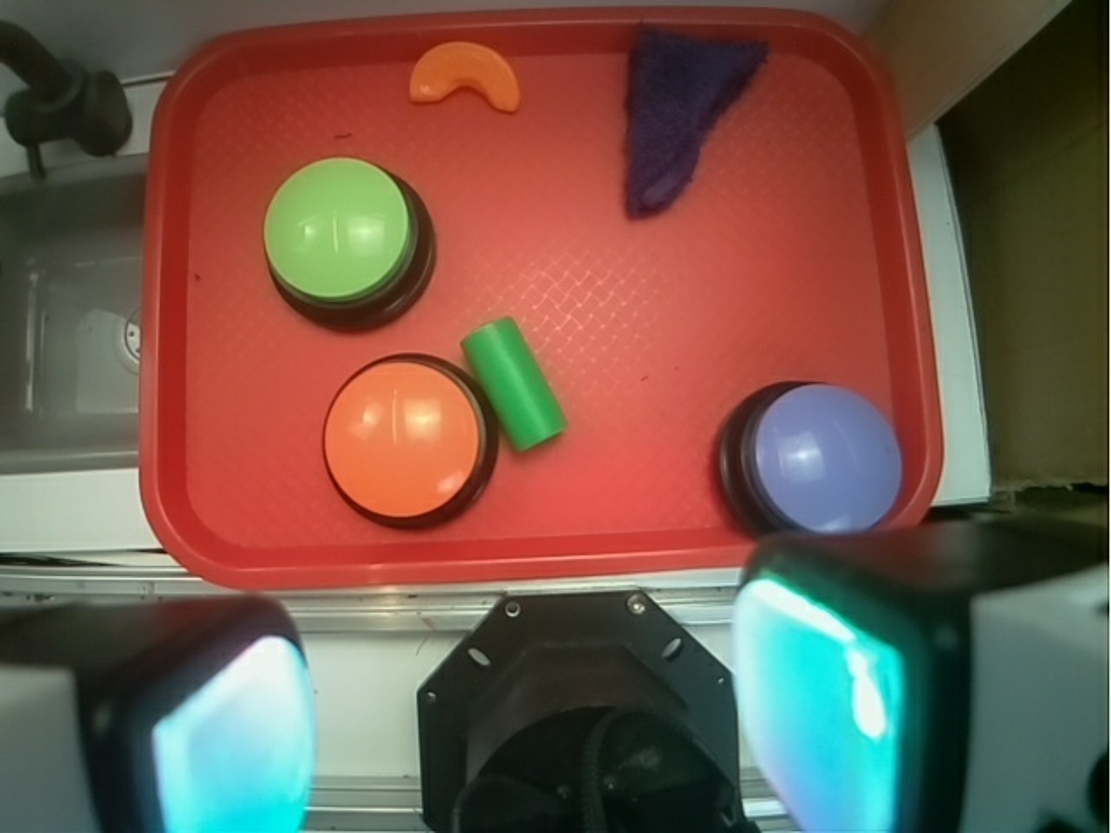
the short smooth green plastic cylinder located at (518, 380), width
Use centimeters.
2.8 cm

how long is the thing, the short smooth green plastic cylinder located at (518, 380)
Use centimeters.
6.2 cm

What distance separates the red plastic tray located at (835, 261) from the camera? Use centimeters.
30.8 cm

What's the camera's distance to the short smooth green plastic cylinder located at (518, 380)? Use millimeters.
274 mm

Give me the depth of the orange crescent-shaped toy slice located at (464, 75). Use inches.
12.2 in

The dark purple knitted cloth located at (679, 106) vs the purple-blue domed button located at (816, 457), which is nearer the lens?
the purple-blue domed button

